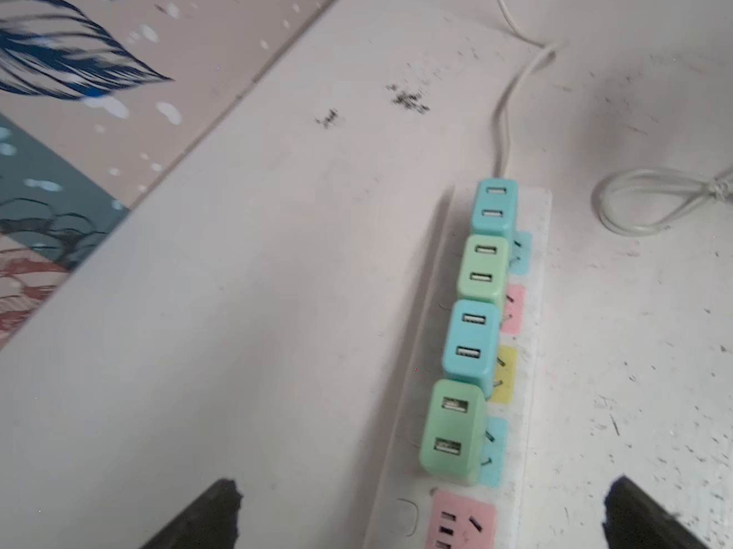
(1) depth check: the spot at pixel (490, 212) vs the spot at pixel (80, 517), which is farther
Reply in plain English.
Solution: The spot at pixel (80, 517), I'd say.
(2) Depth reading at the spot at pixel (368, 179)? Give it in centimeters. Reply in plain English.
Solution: Approximately 37.5 cm.
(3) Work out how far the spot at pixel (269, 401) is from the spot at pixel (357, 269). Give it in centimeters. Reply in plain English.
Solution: Estimated: 11.9 cm.
